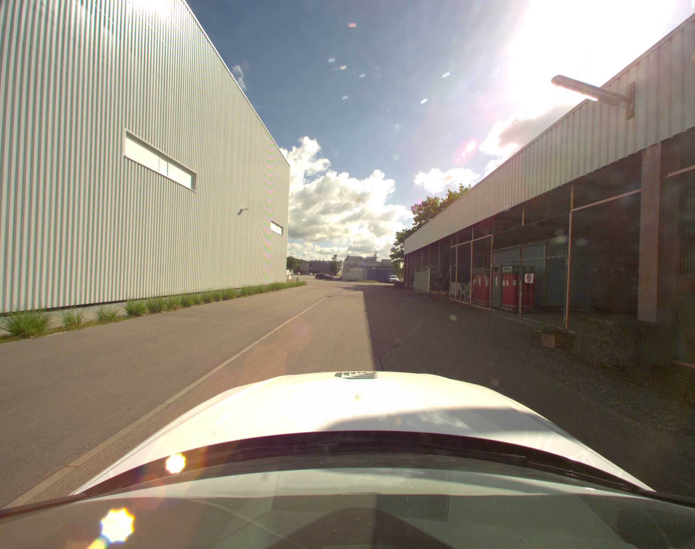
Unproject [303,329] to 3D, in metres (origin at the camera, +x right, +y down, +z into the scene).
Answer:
(-1.35, 1.55, 7.16)

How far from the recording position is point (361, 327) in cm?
743

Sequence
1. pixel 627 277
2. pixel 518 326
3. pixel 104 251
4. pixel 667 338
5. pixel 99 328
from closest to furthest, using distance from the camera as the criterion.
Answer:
pixel 667 338
pixel 99 328
pixel 518 326
pixel 104 251
pixel 627 277

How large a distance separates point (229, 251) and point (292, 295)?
17.6ft

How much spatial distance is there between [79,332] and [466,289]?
1646 cm

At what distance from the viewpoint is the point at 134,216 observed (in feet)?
34.0

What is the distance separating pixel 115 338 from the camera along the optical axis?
18.6 feet

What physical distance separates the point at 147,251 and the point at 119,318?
4971mm

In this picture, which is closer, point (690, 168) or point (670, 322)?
point (690, 168)

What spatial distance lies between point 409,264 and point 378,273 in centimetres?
2856

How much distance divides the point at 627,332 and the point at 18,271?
13.8 metres

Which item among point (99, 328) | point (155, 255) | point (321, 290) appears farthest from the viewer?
point (321, 290)

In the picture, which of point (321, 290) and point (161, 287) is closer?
point (161, 287)

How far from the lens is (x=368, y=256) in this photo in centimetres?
6638

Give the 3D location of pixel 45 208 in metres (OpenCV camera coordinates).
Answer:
(-8.81, -1.83, 7.47)

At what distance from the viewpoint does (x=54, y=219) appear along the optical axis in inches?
301

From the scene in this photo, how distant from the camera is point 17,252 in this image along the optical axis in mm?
6906

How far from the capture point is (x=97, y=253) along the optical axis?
8975 millimetres

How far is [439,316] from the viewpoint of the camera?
31.2 ft

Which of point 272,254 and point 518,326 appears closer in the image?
point 518,326

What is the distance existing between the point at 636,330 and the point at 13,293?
1392 cm

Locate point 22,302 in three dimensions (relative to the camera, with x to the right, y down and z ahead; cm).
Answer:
(-892, 80, 704)

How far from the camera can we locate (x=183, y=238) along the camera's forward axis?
13263mm
